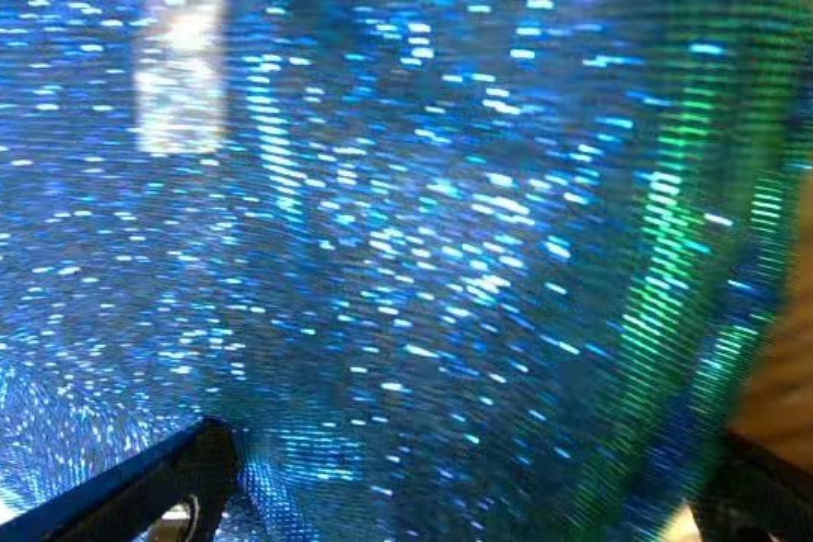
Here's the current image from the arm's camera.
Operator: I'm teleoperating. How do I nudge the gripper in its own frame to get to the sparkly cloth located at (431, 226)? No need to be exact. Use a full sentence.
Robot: Getting the fingertips onto the sparkly cloth located at (431, 226) requires moving 0.00 m left, 0.04 m up and 0.01 m forward.
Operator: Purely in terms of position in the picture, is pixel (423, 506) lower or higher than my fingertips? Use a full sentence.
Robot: Pixel (423, 506) is lower in the picture.
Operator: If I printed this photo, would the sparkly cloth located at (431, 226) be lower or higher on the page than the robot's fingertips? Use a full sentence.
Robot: In the photo, the sparkly cloth located at (431, 226) appears higher than the robot's fingertips.
